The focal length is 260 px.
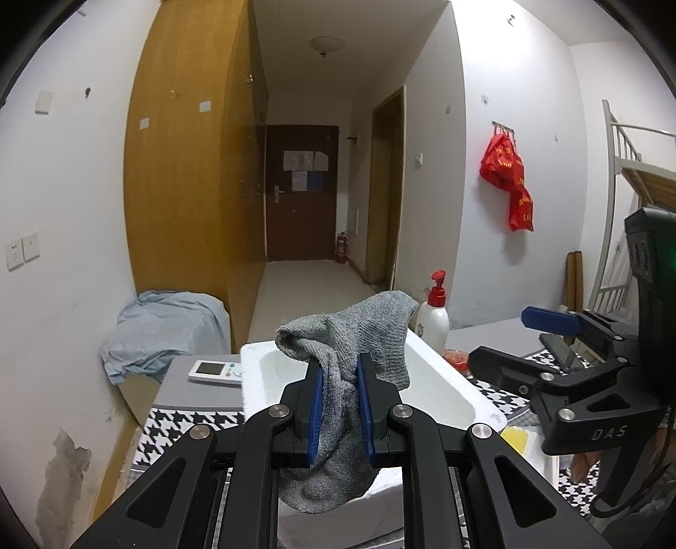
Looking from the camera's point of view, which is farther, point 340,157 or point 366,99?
point 340,157

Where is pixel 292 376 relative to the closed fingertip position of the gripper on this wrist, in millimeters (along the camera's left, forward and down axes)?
(48, 123, 49)

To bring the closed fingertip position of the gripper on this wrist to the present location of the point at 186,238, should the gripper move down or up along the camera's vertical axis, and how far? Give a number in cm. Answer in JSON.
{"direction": "up", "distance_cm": 31.9}

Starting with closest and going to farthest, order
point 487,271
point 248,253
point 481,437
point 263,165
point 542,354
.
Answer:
point 481,437
point 542,354
point 487,271
point 248,253
point 263,165

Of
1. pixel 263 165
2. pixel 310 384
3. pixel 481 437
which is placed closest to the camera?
pixel 481 437

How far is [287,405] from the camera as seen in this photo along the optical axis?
0.269 ft

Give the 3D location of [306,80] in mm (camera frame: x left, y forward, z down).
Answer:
(423, 2482, -2740)

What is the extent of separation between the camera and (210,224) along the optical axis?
45.26 inches

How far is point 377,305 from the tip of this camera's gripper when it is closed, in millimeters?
37

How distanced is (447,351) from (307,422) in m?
0.464

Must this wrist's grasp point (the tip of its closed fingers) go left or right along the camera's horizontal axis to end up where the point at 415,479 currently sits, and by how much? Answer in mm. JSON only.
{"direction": "right", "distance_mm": 19}

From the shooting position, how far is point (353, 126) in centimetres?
309.1

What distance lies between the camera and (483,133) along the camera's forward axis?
1109 millimetres

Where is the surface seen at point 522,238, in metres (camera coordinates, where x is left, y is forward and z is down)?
(-1.242, 1.422, -0.376)

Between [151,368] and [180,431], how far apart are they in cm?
73.2

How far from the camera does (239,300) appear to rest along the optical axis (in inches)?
64.43

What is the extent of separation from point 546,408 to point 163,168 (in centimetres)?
148.5

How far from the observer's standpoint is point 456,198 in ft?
4.292

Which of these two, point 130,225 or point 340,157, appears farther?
point 340,157

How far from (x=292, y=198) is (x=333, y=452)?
379.0cm

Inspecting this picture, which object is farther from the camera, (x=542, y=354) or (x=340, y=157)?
(x=340, y=157)

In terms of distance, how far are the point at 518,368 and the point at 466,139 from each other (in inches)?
58.01

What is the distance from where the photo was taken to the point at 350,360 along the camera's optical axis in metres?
0.117

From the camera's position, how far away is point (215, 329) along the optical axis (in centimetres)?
115.7

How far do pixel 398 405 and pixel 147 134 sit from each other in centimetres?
154.1

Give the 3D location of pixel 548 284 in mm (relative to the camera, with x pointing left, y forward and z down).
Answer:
(-1728, 1650, -84)

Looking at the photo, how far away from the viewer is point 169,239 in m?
1.121
